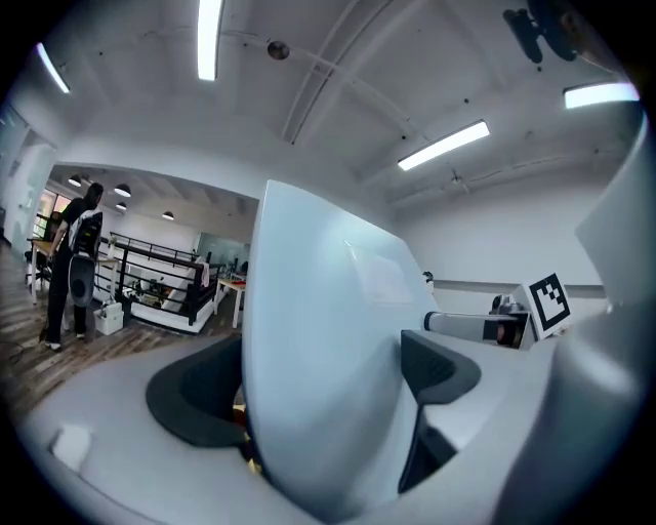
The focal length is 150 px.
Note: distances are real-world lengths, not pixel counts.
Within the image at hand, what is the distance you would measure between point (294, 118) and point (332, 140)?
81.5cm

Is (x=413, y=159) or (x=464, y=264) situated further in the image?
(x=464, y=264)

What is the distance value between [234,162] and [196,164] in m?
0.62

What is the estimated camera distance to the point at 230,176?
2033 millimetres

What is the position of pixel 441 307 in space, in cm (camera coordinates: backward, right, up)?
(-246.4, 220.2, -89.0)

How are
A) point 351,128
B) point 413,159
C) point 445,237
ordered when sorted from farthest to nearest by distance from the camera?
point 445,237 > point 351,128 > point 413,159

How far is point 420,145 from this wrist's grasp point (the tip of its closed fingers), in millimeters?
3126

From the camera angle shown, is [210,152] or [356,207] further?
[356,207]

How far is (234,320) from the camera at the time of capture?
96.32 inches

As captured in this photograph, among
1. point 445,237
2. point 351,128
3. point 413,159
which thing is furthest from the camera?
point 445,237

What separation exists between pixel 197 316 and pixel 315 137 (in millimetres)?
3862

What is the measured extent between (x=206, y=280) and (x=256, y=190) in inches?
64.25

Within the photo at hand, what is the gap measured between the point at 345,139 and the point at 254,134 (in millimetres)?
1648

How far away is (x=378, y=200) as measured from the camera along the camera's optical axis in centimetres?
347.7

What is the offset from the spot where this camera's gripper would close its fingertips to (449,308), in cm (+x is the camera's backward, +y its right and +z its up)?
(-222.4, 228.4, -83.1)

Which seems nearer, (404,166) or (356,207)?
(404,166)

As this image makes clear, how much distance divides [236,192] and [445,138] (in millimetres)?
2908

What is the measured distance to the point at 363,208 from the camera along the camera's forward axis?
3.23m

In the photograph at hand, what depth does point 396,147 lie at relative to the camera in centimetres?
224.6

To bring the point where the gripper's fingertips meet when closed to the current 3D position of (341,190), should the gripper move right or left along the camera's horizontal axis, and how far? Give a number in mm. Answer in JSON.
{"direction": "right", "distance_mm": 335}

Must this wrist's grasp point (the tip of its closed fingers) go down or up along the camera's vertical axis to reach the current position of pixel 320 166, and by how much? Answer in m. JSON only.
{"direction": "up", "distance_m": 1.902}

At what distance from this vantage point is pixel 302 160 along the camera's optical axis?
2.60 metres

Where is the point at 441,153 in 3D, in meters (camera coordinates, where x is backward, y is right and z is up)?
(-1.444, 1.466, 1.353)

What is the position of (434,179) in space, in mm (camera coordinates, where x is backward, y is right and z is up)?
(-2551, 2213, 1634)

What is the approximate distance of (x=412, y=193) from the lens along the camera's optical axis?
3.06m

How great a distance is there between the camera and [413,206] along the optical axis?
3.37m

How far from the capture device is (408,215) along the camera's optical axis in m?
3.46
